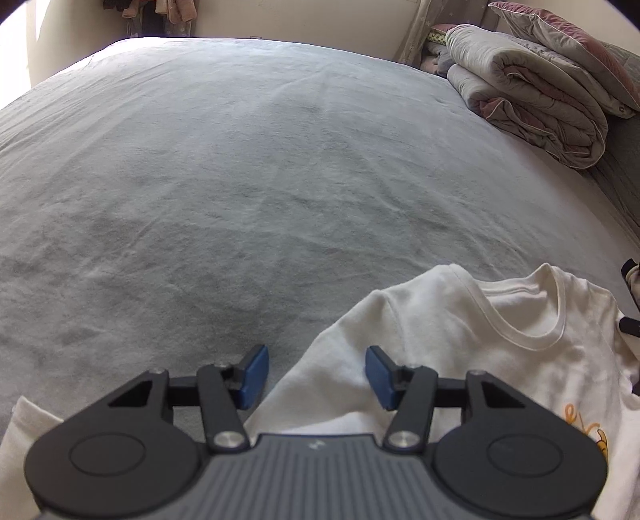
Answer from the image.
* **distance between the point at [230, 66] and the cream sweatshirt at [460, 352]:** 28 in
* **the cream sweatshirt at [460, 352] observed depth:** 7 in
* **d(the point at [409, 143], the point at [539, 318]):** 12 in
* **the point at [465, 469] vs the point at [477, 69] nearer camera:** the point at [465, 469]
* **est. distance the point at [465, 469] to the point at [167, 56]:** 40 in
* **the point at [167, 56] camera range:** 24 in
